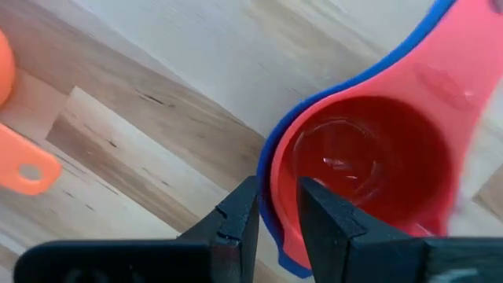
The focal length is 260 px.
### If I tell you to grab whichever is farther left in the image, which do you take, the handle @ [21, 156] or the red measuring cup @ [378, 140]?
the handle

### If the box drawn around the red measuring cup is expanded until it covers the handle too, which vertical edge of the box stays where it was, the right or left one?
right

